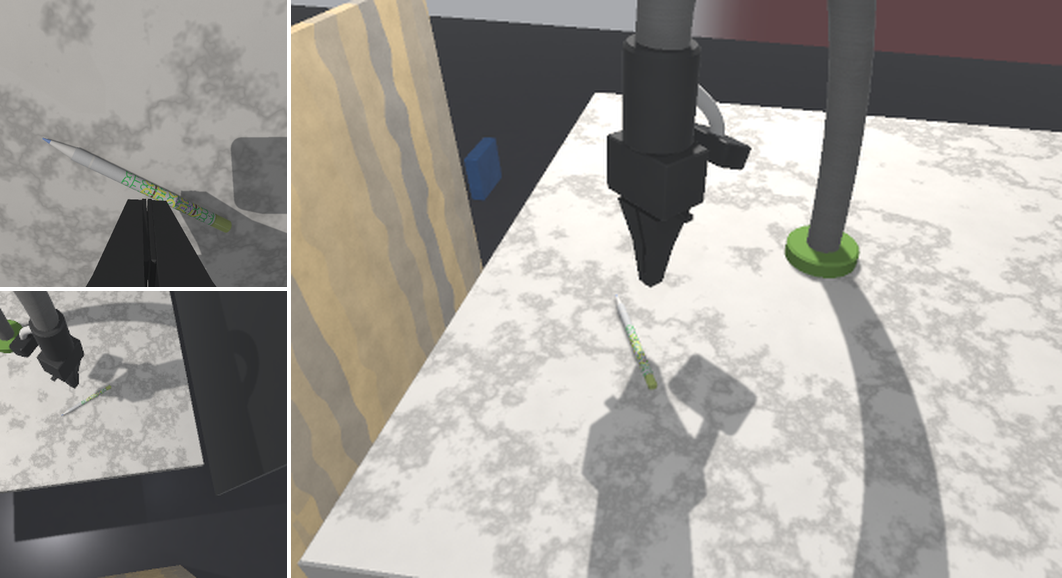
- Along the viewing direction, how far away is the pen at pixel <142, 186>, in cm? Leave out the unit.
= 18.6
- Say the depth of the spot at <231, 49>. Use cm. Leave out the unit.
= 16.3
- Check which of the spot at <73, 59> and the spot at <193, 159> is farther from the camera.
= spot at <193, 159>
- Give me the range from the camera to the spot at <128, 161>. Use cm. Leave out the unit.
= 18.9
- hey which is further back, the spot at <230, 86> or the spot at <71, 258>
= spot at <71, 258>
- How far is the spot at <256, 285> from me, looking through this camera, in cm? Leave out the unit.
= 23.1
